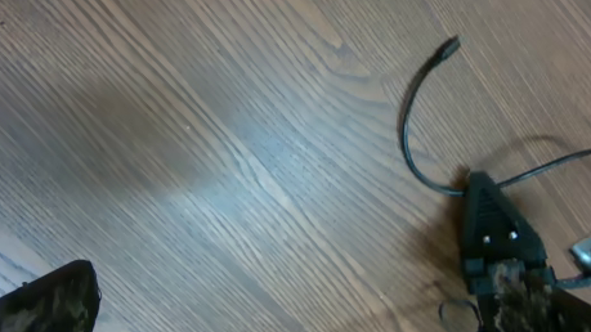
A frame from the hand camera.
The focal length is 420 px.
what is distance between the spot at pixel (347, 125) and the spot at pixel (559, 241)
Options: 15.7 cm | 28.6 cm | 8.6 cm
28.6 cm
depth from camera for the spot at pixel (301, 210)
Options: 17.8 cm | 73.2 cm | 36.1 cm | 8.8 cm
36.1 cm
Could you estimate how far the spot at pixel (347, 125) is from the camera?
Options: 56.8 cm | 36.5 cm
36.5 cm
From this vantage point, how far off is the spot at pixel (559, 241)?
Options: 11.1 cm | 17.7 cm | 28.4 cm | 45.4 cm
45.4 cm
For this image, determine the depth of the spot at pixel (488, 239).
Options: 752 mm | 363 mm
363 mm
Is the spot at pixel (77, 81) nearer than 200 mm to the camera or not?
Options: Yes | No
No
